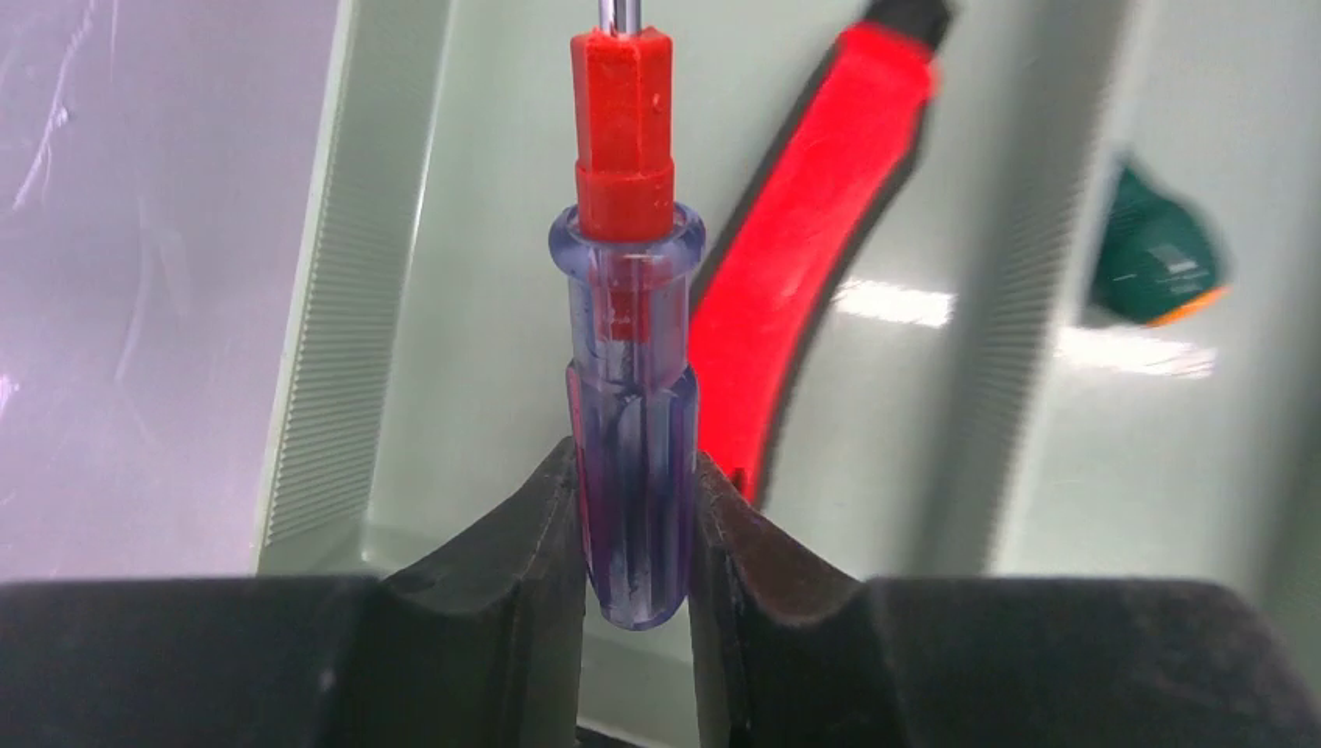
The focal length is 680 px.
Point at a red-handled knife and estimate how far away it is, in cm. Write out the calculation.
Pixel: (810, 236)
Edge pixels: (739, 203), (855, 255)
Apparent size = √((855 − 739)² + (255 − 203)²) = 127 px
Real size ≈ 3.0 cm
Distance = focal length × real size ÷ apparent size = 680 × 3.0 ÷ 127 = 16.1 cm
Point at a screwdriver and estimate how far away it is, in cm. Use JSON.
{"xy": [631, 388], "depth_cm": 10.2}
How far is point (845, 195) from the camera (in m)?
0.153
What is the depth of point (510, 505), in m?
0.104
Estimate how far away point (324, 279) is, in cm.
16.6
